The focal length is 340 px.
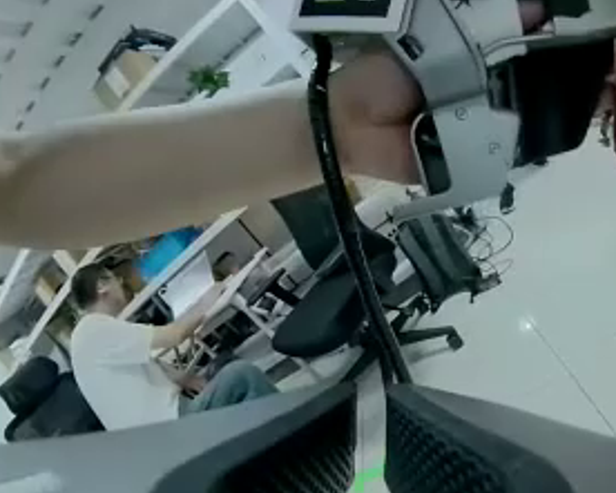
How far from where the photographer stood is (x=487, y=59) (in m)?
0.127

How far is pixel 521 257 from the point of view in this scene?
1338 millimetres

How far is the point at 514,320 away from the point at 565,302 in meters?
0.208

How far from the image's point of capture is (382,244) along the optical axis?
4.238 ft

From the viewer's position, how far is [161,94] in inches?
70.25

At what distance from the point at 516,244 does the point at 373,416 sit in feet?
3.450

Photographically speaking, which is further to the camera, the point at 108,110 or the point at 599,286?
the point at 108,110

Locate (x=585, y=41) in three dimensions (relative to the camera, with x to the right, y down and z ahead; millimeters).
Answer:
(128, -99, 108)

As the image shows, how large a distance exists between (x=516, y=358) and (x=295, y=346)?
2.571 ft

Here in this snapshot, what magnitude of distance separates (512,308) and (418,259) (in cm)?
52.3

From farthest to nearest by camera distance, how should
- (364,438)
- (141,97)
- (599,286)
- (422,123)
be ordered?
(141,97), (364,438), (599,286), (422,123)

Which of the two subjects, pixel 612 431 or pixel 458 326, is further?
pixel 458 326

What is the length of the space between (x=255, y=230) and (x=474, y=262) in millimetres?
1809

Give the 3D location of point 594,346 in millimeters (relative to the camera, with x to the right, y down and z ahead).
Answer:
(835, 317, 755)

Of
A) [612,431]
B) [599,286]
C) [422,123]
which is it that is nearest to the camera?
[422,123]

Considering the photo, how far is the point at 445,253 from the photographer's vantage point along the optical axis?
1483 mm

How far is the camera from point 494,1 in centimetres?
11.7

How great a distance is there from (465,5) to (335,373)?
69.64 inches

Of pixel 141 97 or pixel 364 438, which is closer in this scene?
pixel 364 438

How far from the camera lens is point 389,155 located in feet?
0.578

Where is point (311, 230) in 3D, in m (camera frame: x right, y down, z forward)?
(0.013, -0.070, 1.509)

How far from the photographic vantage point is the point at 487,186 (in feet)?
0.492

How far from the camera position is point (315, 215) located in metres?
1.458
